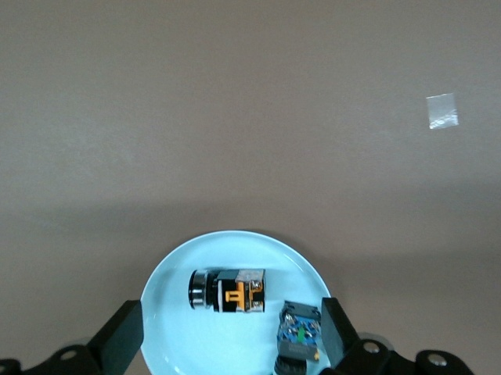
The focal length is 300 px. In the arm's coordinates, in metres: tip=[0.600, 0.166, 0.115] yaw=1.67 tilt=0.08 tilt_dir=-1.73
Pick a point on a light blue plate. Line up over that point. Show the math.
Light blue plate: at (189, 341)
Where the gripper would land: (252, 247)
Error right in the image: about -0.066 m
Error up in the image: about -0.093 m
Image right, in the arm's axes = (cos(yaw), sin(yaw)) = (cos(1.67), sin(1.67)) = (-0.099, 0.995)
Image up, in the arm's axes = (-sin(yaw), cos(yaw)) = (-0.995, -0.099)
Move = error right * image right + error up * image up = -0.066 * (-0.099, 0.995) + (-0.093) * (-0.995, -0.099) = (0.099, -0.056) m
New position = tip + move = (0.600, 0.166) + (0.099, -0.056) = (0.699, 0.110) m
Length of the move = sqrt(0.099^2 + (-0.056)^2) = 0.114 m
Lined up before the move (within 0.02 m)? 0.114 >= 0.02, so no
